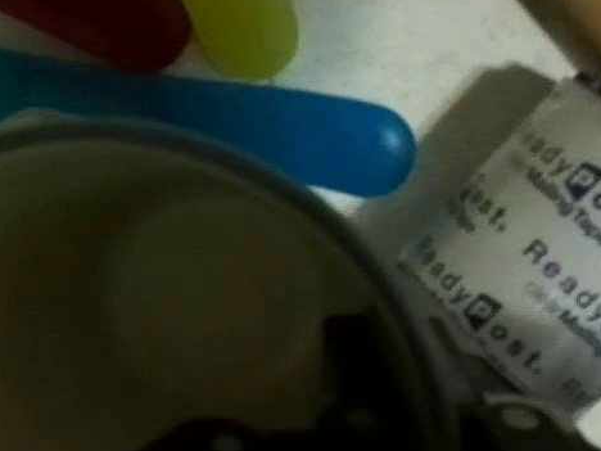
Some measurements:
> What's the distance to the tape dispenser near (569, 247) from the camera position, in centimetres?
18.7 centimetres
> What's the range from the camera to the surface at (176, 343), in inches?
8.5 inches
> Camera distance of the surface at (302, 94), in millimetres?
220 millimetres
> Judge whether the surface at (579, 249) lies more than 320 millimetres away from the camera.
no
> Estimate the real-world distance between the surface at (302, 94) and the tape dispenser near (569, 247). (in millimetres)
70 millimetres
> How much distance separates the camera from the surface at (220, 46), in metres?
0.218 metres
